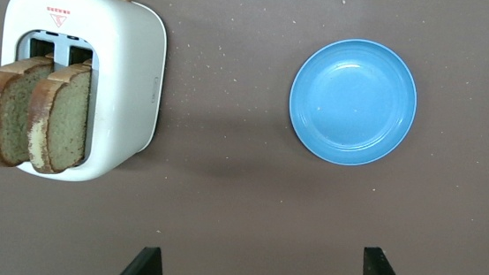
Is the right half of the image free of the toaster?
Yes
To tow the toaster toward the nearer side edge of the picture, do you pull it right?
No
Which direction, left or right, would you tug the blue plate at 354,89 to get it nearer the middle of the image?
Left
